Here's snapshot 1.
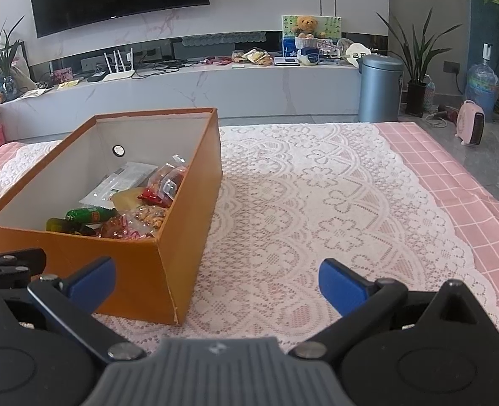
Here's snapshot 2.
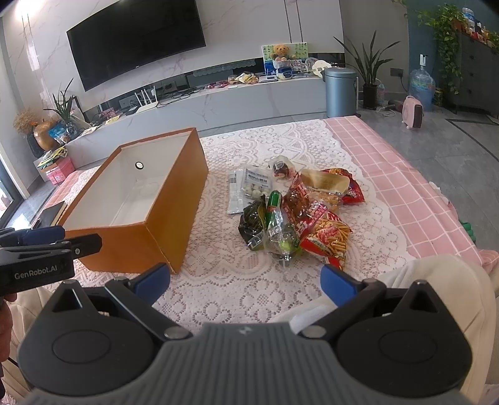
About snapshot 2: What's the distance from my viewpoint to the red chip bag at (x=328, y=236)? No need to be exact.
I'd say 29cm.
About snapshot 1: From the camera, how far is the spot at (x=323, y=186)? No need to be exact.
About 49cm.
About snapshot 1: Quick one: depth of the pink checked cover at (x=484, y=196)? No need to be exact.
Roughly 45cm from the viewpoint.
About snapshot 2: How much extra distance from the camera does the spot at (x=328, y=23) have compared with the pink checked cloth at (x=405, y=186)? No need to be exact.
Depth difference is 104cm.
